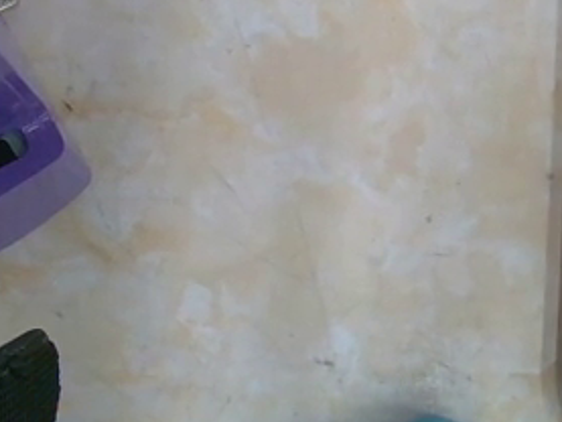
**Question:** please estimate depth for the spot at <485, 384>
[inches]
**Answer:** 15.2 inches

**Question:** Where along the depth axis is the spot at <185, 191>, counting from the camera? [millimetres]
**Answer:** 363 millimetres

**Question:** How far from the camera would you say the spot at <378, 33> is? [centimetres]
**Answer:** 38.8 centimetres

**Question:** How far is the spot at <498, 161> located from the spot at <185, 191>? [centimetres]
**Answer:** 14.2 centimetres

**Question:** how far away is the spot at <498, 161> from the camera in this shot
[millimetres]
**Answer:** 396 millimetres

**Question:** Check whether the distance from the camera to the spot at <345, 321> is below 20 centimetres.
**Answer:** no

